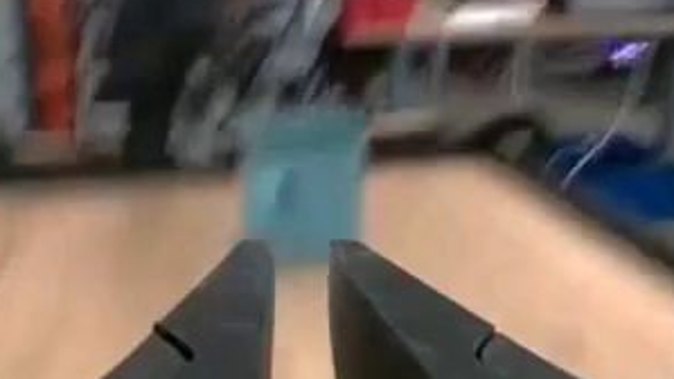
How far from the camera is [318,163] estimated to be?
1.804 ft

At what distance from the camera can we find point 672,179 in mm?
3050

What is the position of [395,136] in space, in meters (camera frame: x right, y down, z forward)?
(0.063, -0.062, 0.857)

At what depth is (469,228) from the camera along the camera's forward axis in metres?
0.661

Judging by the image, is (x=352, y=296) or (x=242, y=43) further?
(x=242, y=43)

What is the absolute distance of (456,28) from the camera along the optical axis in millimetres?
2444

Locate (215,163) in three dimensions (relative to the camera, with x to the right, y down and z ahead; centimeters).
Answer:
(-13.4, -2.8, 77.9)

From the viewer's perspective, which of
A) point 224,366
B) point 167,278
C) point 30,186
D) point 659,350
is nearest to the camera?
point 224,366

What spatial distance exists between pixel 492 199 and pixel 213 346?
2.221 feet

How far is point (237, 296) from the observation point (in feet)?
0.275

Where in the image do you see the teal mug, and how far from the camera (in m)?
(305, 174), 0.550 m

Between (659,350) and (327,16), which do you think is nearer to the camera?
(659,350)

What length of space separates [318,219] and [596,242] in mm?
235

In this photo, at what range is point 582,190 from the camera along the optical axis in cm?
70.0

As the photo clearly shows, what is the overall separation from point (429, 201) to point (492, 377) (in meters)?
0.654

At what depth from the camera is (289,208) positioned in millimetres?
555

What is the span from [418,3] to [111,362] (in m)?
2.319

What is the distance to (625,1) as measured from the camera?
2578 mm
